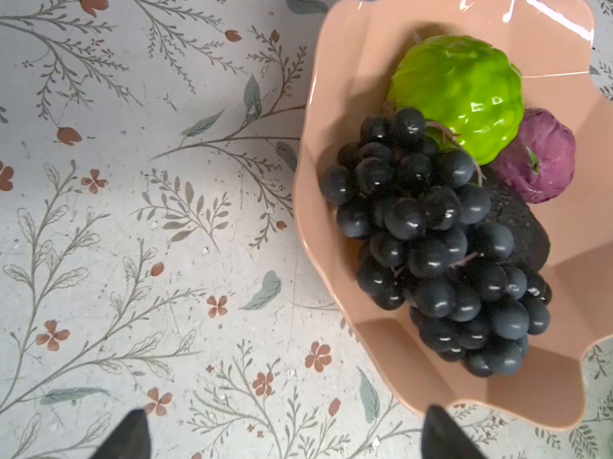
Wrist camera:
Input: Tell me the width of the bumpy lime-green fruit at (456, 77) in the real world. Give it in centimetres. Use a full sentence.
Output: Edge to edge, the bumpy lime-green fruit at (456, 77) spans 4.9 centimetres.
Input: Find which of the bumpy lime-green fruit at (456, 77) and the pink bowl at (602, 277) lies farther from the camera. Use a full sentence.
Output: Out of the bumpy lime-green fruit at (456, 77) and the pink bowl at (602, 277), the one further from the camera is the pink bowl.
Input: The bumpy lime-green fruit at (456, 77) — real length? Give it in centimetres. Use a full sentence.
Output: Measured along its longest side, the bumpy lime-green fruit at (456, 77) is about 7.1 centimetres.
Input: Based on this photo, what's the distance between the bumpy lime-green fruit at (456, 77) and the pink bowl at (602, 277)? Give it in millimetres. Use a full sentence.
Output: The Euclidean distance from the bumpy lime-green fruit at (456, 77) to the pink bowl at (602, 277) measures 163 millimetres.
